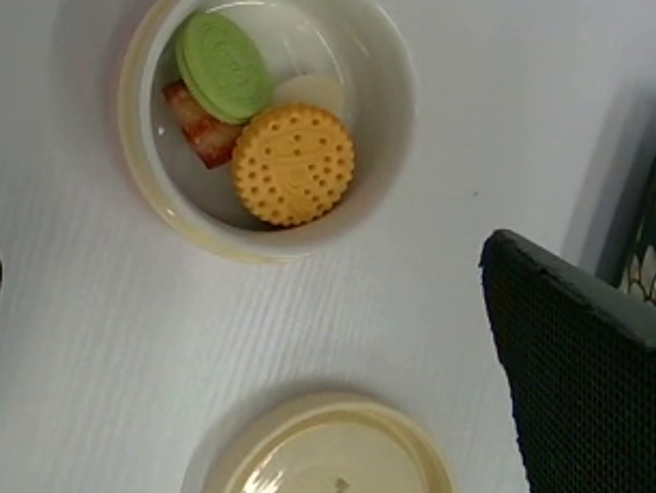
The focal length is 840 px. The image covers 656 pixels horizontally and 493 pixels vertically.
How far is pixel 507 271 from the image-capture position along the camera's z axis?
0.461 feet

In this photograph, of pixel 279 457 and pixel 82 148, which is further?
pixel 279 457

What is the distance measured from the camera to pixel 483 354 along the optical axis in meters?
0.412

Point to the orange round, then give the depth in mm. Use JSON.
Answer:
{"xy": [292, 163], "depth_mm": 311}

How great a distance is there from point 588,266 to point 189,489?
0.220 metres

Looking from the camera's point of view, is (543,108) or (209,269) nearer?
(209,269)

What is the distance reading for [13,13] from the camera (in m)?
0.304

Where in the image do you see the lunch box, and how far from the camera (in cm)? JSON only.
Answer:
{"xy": [140, 112], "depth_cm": 27.9}

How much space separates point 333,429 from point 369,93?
14.6 centimetres

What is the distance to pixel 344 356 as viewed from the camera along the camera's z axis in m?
0.382

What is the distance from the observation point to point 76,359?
0.332 metres

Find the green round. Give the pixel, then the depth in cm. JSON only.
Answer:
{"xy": [224, 65], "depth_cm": 30.3}

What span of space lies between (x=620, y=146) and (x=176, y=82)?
238mm

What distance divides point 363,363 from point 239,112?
0.456 feet

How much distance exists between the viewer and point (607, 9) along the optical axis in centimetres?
41.9

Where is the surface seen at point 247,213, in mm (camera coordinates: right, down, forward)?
(-31, -13, 324)

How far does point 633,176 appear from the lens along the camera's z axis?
0.438 metres

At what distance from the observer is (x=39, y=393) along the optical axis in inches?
12.89

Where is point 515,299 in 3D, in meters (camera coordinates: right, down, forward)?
(0.029, 0.008, 0.137)

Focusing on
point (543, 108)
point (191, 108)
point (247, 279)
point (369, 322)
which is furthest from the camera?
point (543, 108)
